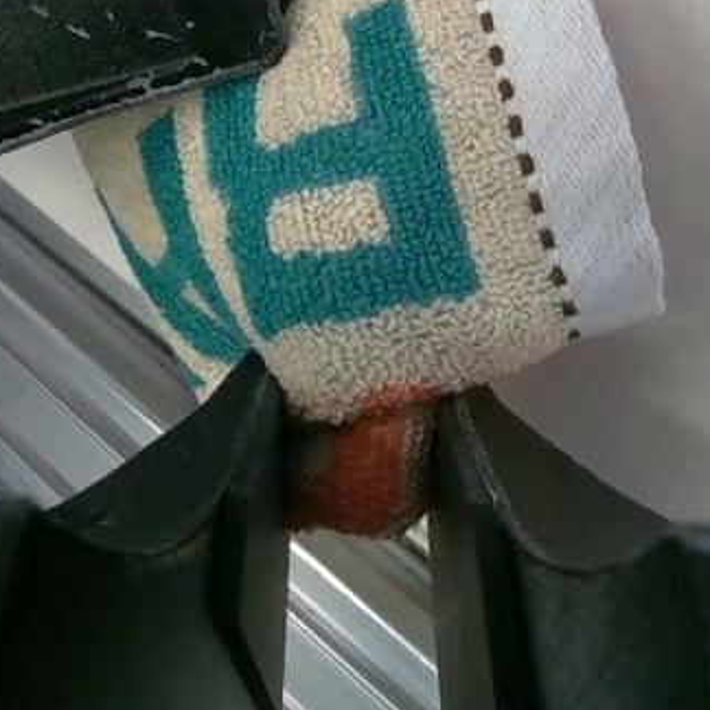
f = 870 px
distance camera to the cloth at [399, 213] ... 10.9 cm
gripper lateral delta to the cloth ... right 0.5 cm
